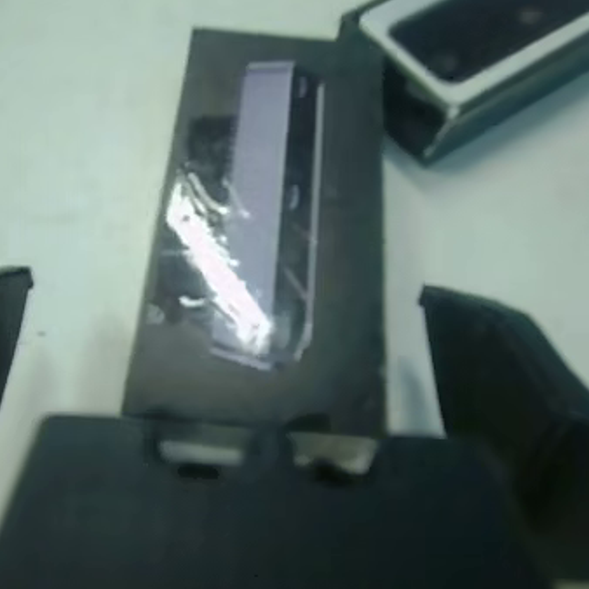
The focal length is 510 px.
Operator: Would the box at [260, 323] go between two walls 3 cm apart?
1) Yes
2) No
Robot: 2
Operator: Find the distance between the box at [260, 323] and the camera.
1) 11 cm
2) 5 cm
Robot: 1
